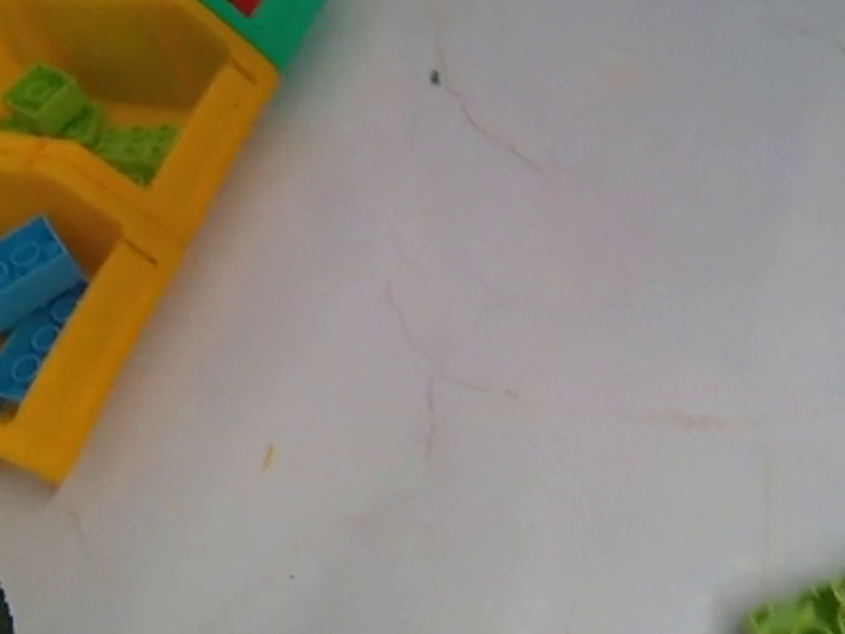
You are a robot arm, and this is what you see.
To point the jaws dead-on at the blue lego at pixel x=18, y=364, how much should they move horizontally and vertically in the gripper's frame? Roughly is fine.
left: 7 in and down: 5 in
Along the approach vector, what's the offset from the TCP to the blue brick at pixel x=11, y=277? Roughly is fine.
11 in
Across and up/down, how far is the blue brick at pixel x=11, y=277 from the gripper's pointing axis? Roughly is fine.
left: 7 in and down: 4 in
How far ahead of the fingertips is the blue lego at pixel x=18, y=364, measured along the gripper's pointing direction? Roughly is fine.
10 in
